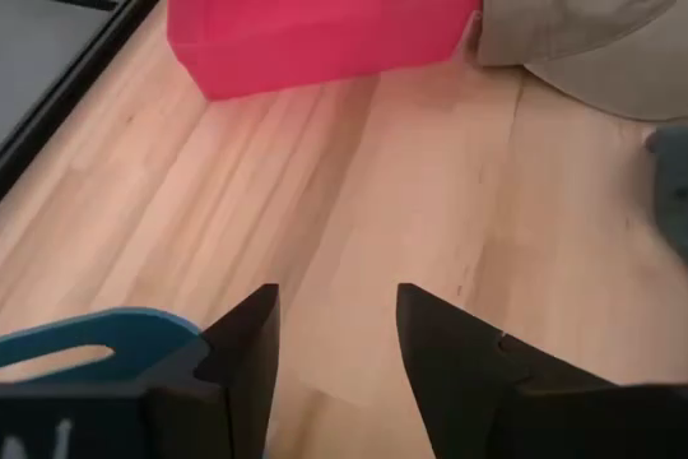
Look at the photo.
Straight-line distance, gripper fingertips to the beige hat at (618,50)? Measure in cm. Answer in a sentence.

The gap from the gripper tips to the beige hat at (618,50) is around 36.6 centimeters.

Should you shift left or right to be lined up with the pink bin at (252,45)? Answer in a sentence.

From the hand's current position, the pink bin at (252,45) is to the left.

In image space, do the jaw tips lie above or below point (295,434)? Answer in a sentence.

In the shot, the jaw tips are above point (295,434).

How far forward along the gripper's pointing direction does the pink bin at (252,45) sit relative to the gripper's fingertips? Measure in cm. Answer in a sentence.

The approach-axis offset between the TCP and the pink bin at (252,45) is 26.7 centimeters.

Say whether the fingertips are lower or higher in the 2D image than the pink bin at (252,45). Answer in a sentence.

The fingertips are lower in the 2D image.

